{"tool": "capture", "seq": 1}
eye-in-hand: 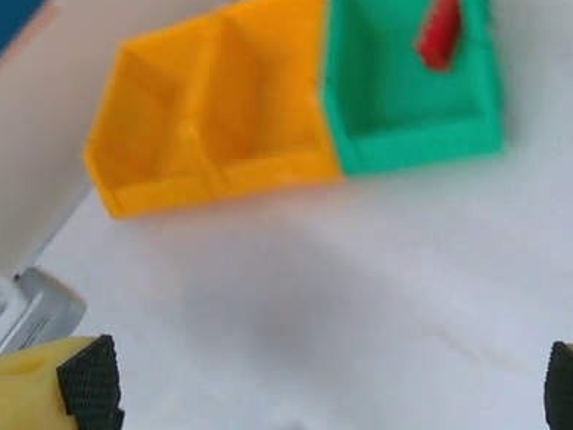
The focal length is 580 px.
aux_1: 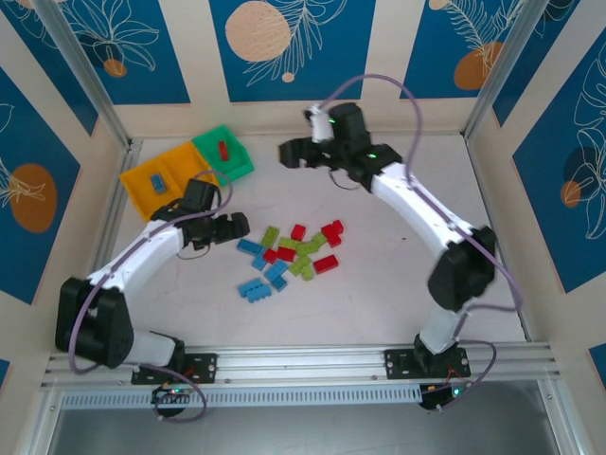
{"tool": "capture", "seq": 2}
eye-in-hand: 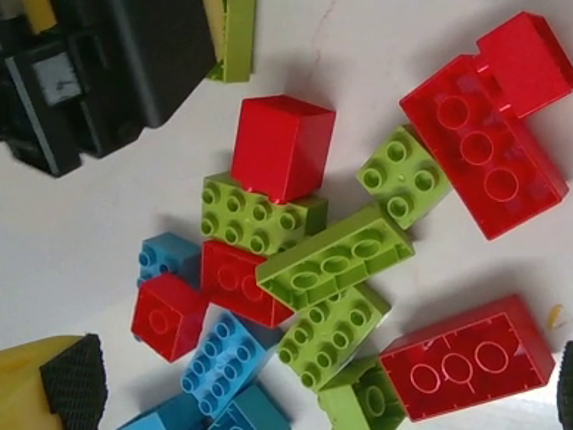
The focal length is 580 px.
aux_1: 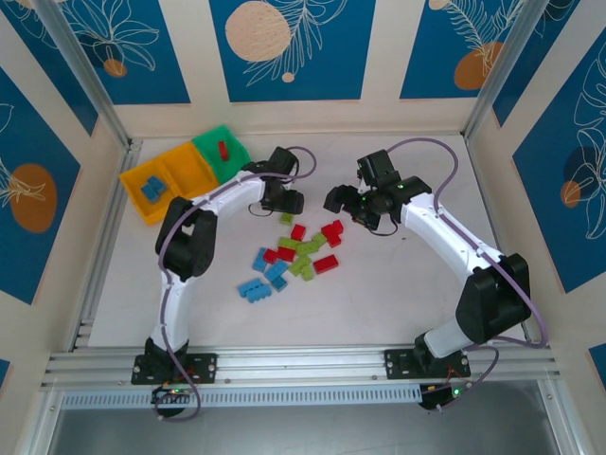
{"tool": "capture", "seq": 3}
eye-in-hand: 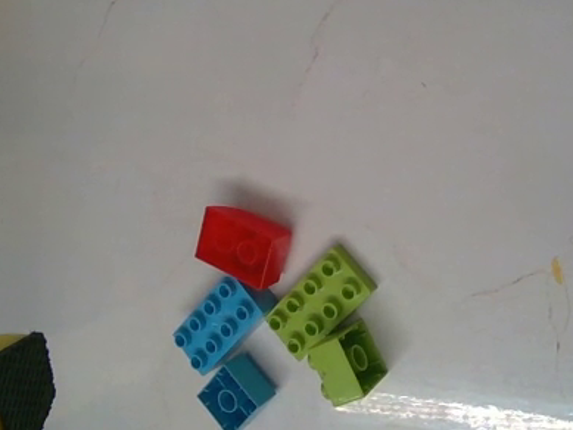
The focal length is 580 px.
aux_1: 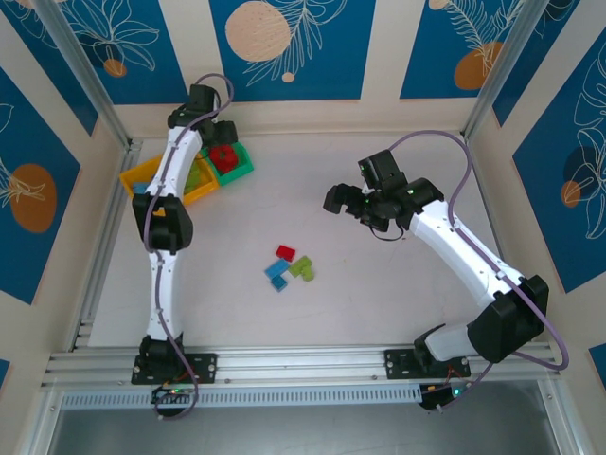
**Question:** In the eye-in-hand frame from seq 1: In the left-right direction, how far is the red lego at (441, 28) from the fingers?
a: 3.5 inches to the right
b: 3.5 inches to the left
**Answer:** a

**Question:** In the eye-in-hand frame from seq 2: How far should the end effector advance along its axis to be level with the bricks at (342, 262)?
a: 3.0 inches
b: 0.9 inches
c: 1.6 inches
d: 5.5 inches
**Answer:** d

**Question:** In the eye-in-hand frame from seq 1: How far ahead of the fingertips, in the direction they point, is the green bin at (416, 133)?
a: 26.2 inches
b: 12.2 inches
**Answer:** b

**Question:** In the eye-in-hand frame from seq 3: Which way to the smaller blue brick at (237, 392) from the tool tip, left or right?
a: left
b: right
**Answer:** a

